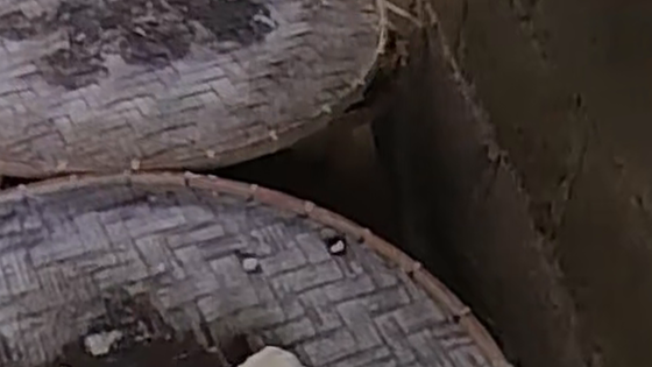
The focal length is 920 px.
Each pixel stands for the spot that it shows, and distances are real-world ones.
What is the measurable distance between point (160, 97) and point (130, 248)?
22.4 cm

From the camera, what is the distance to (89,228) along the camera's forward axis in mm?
893

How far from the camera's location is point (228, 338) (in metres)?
0.838

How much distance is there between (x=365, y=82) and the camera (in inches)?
44.10

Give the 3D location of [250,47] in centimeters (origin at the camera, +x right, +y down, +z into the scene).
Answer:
(-9.2, -16.7, 111.9)

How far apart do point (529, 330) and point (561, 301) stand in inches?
5.27

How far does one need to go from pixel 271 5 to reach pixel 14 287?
53.1 cm

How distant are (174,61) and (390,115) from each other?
303mm

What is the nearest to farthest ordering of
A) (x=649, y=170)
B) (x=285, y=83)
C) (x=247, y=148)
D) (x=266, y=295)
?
(x=649, y=170)
(x=266, y=295)
(x=247, y=148)
(x=285, y=83)

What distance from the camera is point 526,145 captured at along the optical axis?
103.3 cm

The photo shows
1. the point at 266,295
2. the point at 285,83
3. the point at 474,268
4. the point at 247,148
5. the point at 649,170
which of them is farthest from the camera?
the point at 474,268

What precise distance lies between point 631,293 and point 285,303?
312mm

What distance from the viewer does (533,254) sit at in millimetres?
1060

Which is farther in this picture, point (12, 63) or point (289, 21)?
point (289, 21)

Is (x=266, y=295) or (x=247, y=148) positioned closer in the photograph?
(x=266, y=295)

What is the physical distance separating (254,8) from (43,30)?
0.271m

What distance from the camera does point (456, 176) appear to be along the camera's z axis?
3.932ft

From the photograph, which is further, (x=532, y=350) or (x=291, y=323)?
(x=532, y=350)

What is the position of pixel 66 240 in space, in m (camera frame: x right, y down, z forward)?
(-0.253, 0.056, 0.881)

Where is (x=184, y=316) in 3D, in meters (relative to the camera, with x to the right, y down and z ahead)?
(-0.131, 0.123, 0.845)

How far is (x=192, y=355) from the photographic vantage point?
2.694ft

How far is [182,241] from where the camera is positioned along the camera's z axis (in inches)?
35.23

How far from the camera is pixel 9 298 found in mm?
834
